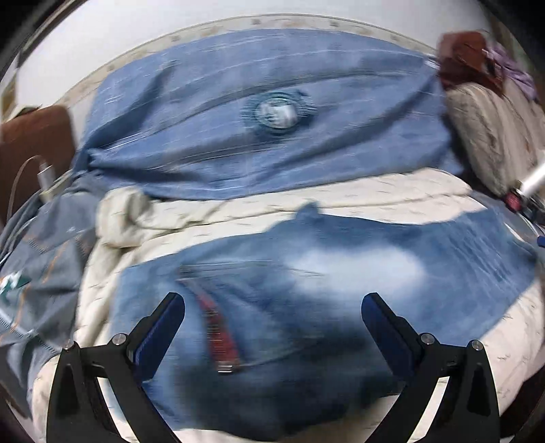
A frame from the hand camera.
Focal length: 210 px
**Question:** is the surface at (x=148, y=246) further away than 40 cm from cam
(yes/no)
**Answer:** No

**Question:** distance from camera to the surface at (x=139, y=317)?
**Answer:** Around 15.6 cm

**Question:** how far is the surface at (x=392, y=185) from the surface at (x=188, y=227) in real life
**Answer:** Around 40.9 cm

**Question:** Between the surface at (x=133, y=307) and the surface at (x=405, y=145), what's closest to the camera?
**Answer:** The surface at (x=133, y=307)

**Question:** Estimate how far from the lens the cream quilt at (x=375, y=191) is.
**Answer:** Around 36.5 cm

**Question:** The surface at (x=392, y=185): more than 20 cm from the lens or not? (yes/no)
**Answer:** Yes

